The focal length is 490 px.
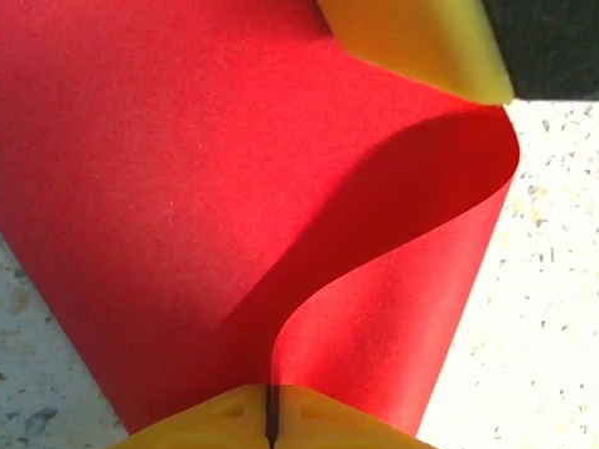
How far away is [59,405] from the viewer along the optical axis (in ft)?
0.267

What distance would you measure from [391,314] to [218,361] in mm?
38

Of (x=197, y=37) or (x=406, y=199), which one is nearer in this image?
(x=197, y=37)

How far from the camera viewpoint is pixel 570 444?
15.0 centimetres

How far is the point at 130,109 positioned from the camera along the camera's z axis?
7.8 cm

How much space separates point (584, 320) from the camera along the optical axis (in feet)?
0.470

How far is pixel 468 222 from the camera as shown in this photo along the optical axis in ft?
0.368

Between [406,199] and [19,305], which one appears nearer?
[19,305]

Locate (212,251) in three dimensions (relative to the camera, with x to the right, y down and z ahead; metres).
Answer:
(-0.016, 0.005, 0.088)

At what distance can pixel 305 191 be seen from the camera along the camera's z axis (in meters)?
0.095

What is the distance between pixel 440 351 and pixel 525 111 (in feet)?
0.196

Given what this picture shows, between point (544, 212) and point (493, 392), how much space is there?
0.159 ft

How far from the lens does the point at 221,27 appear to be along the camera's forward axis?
8.2 centimetres

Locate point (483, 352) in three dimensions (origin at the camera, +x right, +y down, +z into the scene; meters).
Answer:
(0.046, 0.032, 0.127)

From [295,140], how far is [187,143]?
2.0cm

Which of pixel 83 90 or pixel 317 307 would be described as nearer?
pixel 83 90

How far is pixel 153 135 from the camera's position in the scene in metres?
0.080

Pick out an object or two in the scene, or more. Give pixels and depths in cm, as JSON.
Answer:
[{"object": "paper", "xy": [242, 157], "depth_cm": 8.8}]
